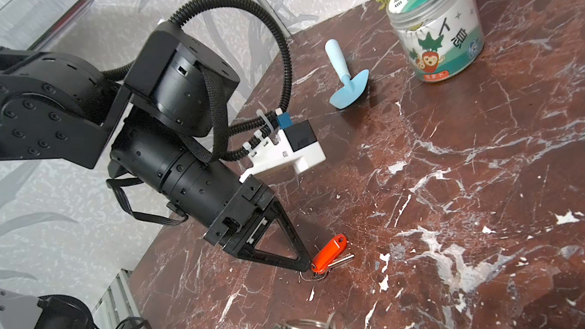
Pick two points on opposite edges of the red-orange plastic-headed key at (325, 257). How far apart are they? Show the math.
True size ≈ 4.8 cm
Edge pixels: (314, 271), (344, 235)
Size in the image = √((344 − 314)² + (271 − 235)²) = 47 px
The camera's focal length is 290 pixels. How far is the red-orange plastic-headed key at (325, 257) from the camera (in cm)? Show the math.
Distance = focal length × true size / size in the image = 290 × 4.8 / 47 = 29.6 cm
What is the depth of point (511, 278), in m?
0.203
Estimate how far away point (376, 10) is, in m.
0.549
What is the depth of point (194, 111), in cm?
23.6
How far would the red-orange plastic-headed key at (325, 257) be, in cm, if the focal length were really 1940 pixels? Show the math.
Distance = focal length × true size / size in the image = 1940 × 4.8 / 47 = 198.1 cm
